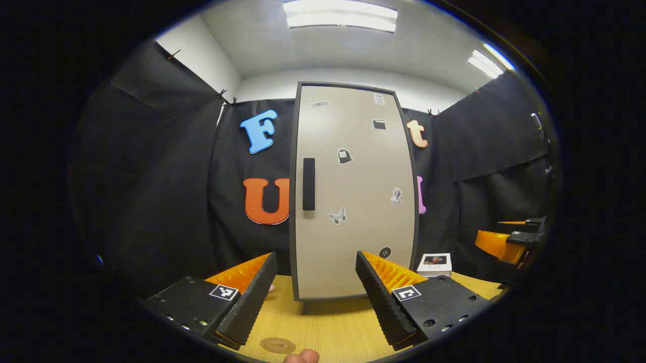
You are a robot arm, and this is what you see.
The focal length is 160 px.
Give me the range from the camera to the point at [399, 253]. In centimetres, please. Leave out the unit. 41.1
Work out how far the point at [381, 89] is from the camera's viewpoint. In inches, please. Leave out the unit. 19.6
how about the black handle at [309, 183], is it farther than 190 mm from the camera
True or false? true
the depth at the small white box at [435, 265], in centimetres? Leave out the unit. 51.3
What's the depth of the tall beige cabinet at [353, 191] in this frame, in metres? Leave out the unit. 0.433
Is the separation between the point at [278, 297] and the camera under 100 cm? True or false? true
